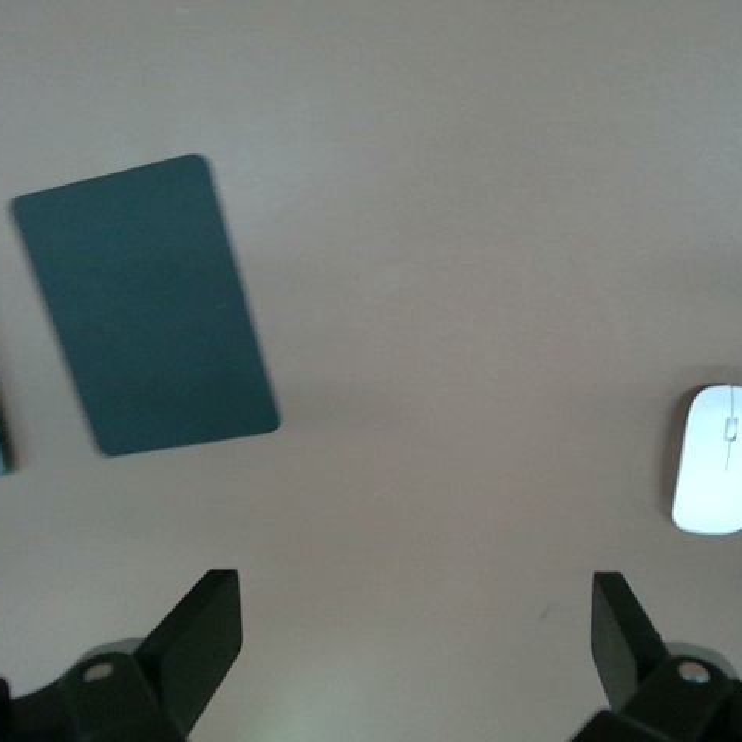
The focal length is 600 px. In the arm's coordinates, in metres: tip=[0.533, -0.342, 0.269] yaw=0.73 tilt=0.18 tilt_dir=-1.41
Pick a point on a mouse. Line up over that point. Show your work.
Mouse: at (728, 425)
Where the gripper would land: (477, 371)
Offset right in the image ≈ 0.173 m
Offset up in the image ≈ -0.031 m
Image right, in the arm's axes = (cos(yaw), sin(yaw)) = (cos(0.73), sin(0.73)) = (0.745, 0.667)
Image up, in the arm's axes = (-sin(yaw), cos(yaw)) = (-0.667, 0.745)
Move = offset right · image right + offset up · image up = 0.173 · (0.745, 0.667) + (-0.031) · (-0.667, 0.745) = (0.150, 0.092) m
Target = tip + move = (0.533, -0.342) + (0.150, 0.092) = (0.683, -0.250) m
Distance to move = √(0.150² + 0.092²) = 0.176 m
Lined up already (within 0.02 m)? 0.176 ≥ 0.02, so no
